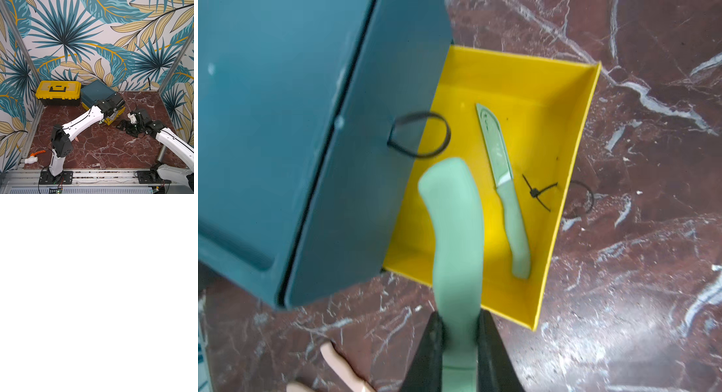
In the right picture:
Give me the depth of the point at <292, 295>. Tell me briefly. 9.8 centimetres from the camera.
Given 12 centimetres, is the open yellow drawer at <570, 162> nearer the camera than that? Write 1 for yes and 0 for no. 0
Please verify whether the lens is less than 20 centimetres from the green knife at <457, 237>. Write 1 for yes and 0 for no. 1
